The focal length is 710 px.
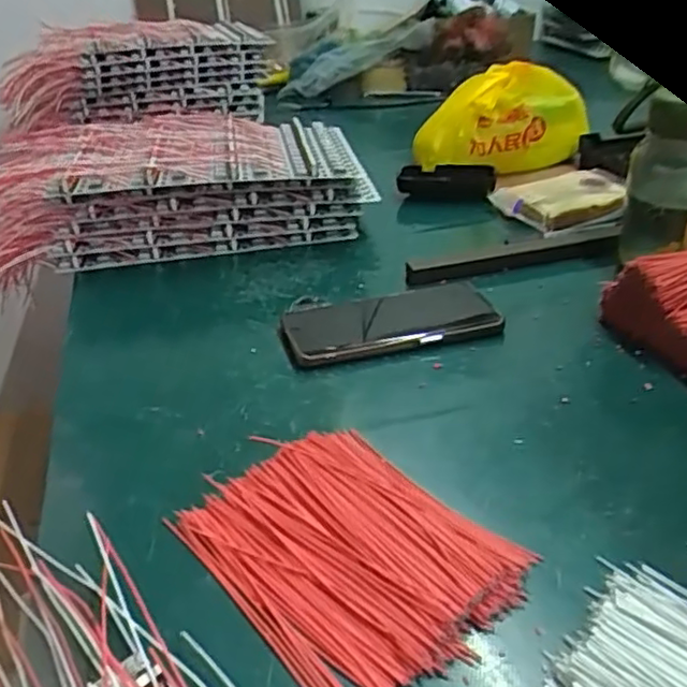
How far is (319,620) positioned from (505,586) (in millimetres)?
87

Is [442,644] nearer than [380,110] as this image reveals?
Yes

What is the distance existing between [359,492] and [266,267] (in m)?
0.338

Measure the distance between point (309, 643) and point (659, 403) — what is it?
27.8 cm

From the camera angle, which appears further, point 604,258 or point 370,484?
point 604,258

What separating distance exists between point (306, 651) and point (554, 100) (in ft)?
2.175

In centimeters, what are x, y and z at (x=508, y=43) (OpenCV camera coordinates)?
(25.4, -46.2, 109.2)

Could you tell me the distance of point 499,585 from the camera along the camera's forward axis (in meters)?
0.328

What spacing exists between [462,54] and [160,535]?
0.930 meters

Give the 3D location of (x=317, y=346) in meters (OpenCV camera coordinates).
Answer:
(-0.020, 0.002, 0.535)

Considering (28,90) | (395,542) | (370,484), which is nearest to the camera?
(395,542)

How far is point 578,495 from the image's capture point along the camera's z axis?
0.391 metres

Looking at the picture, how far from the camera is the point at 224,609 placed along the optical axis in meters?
0.331

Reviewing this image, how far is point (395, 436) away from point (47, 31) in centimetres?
89.7

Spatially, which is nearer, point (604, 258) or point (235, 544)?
point (235, 544)

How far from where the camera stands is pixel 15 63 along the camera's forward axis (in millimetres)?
1056

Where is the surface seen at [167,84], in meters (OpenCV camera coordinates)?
(-0.267, -0.395, 1.080)

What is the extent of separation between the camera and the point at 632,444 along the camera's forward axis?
0.422m

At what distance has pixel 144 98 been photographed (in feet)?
3.546

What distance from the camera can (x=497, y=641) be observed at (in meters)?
0.314

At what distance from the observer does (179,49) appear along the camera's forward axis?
107.7 cm

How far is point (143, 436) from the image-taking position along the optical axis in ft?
1.493

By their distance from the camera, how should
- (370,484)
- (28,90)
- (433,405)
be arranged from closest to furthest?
1. (370,484)
2. (433,405)
3. (28,90)
